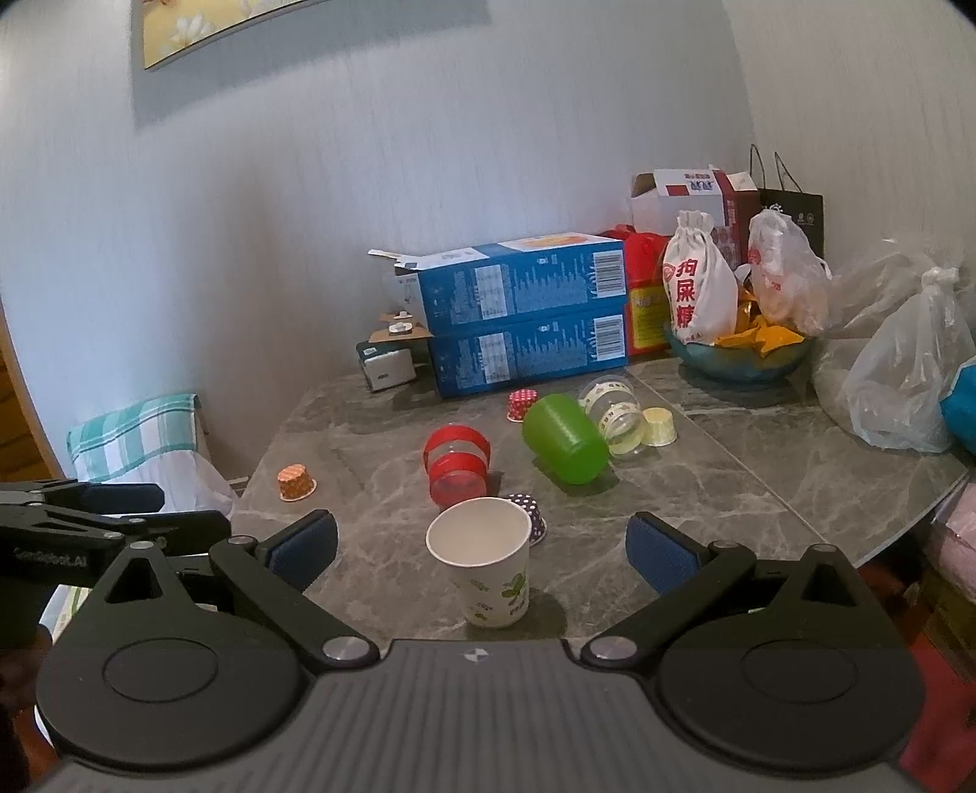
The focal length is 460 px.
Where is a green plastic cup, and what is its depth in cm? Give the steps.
Location: (557, 430)
Endpoints: (533, 405), (600, 472)
Size in the image = sqrt((600 - 533)**2 + (472 - 405)**2) = 95 px
Physical size ~ 9.9 cm
Depth = focal length * physical size / size in the image = 460 * 9.9 / 95 = 47.9 cm
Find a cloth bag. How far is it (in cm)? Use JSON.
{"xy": [699, 282], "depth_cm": 54.9}
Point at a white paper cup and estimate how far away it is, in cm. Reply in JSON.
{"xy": [479, 538], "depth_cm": 31.9}
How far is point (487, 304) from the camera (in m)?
0.652
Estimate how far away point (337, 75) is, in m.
0.684
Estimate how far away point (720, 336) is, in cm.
56.0
